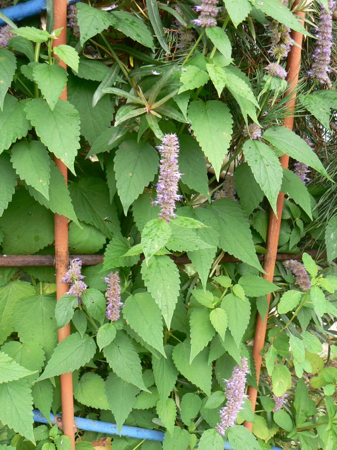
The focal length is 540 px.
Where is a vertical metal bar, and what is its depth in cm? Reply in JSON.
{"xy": [62, 246], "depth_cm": 65.3}
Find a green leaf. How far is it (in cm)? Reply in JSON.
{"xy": [211, 129], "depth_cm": 59.2}
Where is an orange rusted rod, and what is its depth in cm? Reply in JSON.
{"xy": [279, 208], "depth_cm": 71.8}
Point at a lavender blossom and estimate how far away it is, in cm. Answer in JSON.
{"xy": [168, 177], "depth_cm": 55.7}
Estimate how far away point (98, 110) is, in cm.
63.2
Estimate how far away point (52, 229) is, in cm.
66.2
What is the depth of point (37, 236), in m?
0.66
